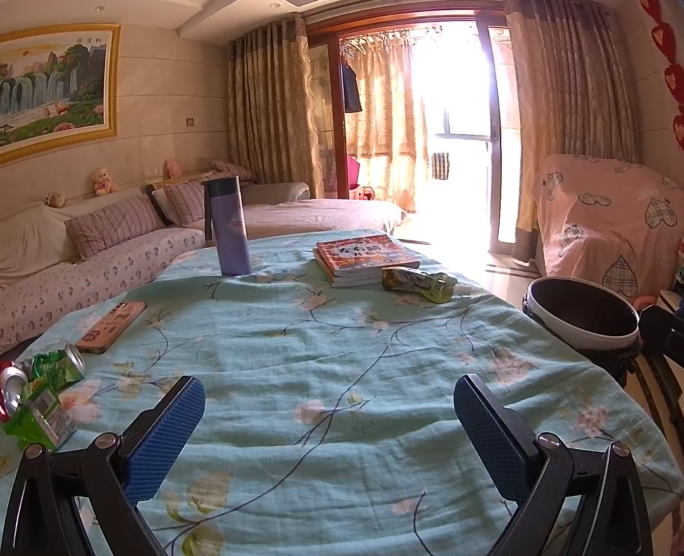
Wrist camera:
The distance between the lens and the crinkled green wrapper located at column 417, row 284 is 465 millimetres.
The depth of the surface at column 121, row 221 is 1643 millimetres.
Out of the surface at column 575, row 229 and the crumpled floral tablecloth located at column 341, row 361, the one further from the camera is the surface at column 575, row 229.
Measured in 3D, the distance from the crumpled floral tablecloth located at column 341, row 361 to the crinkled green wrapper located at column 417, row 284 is 202 millimetres.
